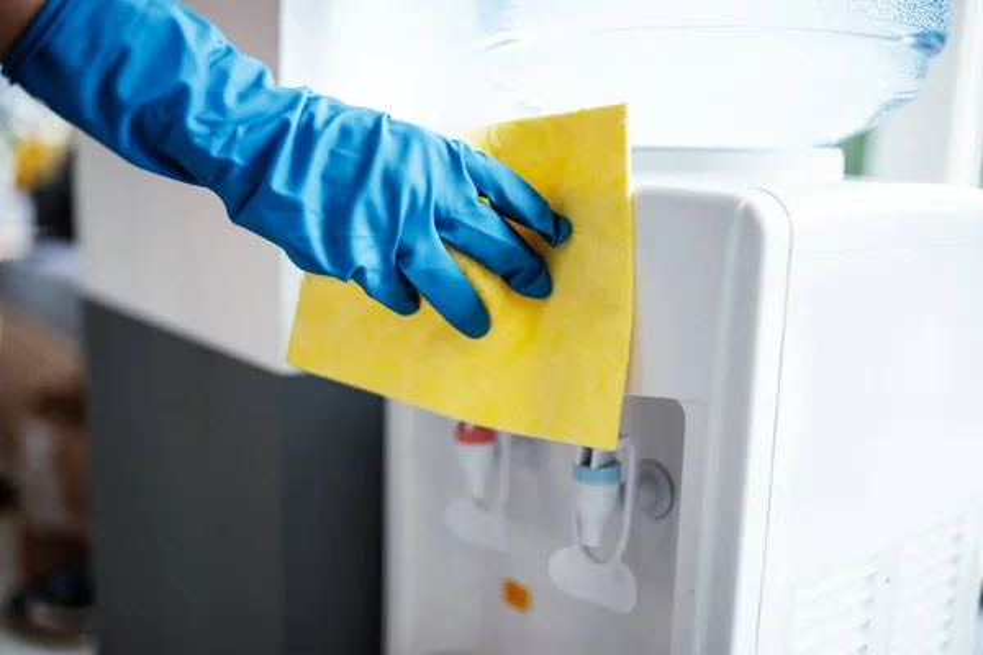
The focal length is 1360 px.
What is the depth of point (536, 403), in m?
0.78
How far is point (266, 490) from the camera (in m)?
1.03
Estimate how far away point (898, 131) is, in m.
1.15
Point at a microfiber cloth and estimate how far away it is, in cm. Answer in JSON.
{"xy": [526, 336], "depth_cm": 80.0}
